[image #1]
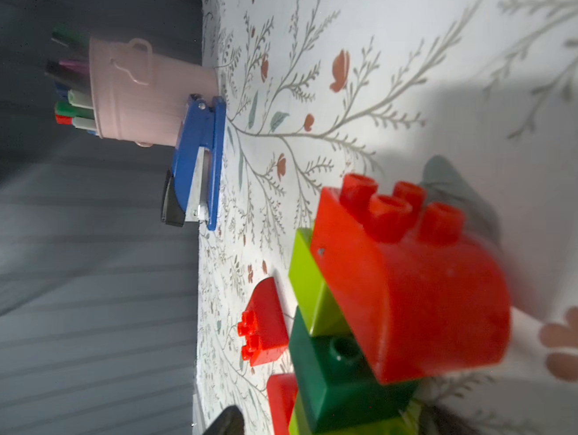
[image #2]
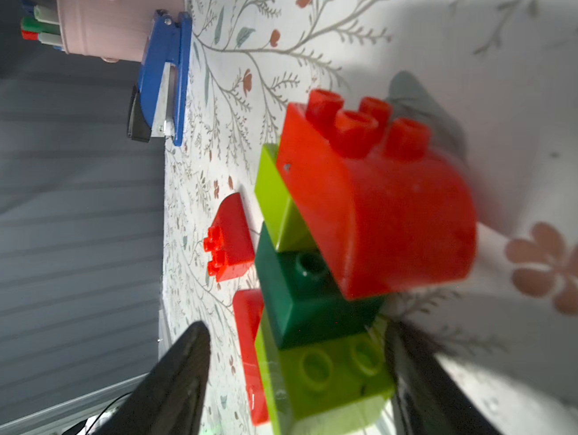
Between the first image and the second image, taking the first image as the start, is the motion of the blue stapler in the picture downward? no
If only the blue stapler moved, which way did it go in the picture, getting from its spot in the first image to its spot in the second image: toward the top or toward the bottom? toward the top
